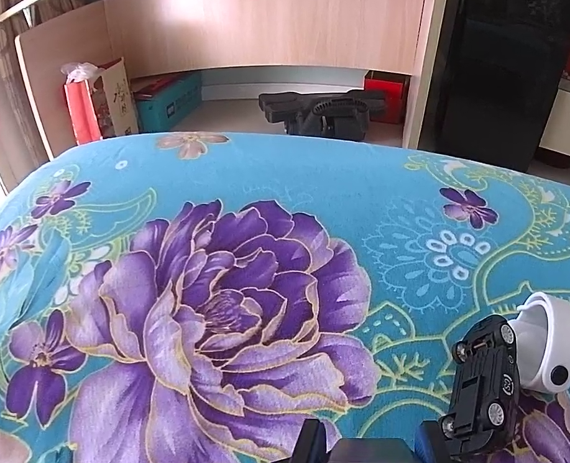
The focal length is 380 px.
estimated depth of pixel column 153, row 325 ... 0.210 m
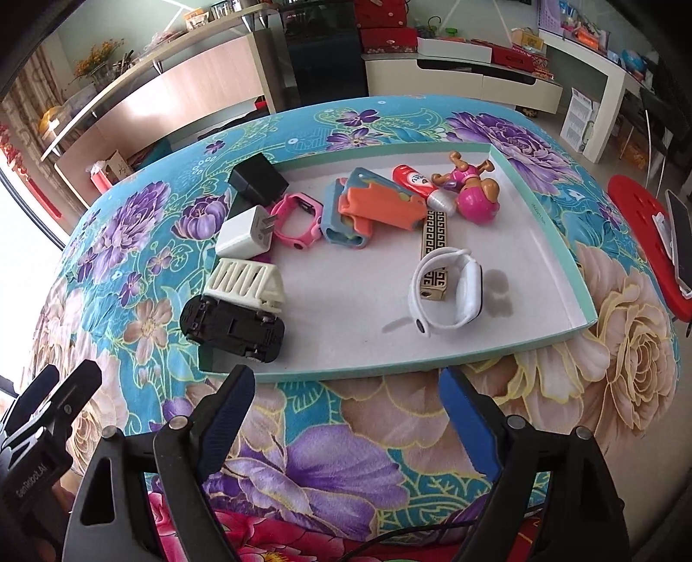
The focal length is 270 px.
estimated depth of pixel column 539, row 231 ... 0.193 m
